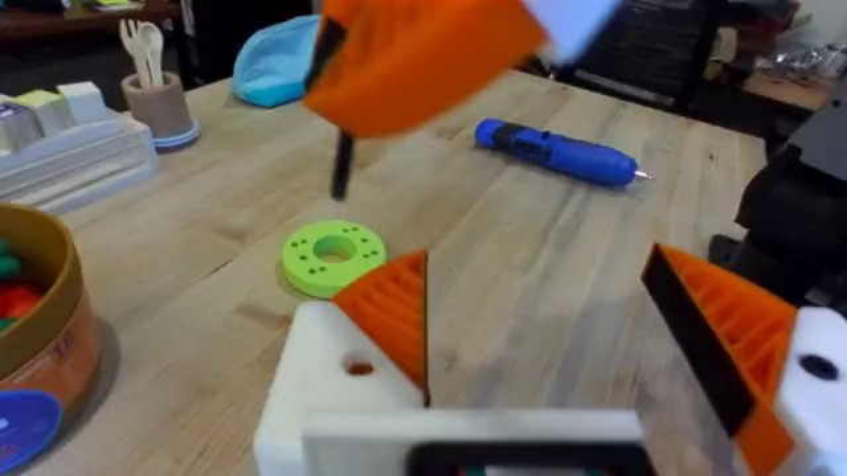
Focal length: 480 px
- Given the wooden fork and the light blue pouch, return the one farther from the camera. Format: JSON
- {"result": "light blue pouch"}
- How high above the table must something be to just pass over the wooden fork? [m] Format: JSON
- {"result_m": 0.114}
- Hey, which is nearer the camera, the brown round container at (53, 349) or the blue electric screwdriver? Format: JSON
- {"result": "brown round container"}
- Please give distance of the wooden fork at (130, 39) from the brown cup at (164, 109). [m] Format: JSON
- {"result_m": 0.085}
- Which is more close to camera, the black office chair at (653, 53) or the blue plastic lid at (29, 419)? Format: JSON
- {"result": "blue plastic lid"}
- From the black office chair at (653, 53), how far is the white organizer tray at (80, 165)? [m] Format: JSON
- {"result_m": 1.615}
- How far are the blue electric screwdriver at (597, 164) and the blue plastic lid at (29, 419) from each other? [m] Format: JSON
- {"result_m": 0.555}
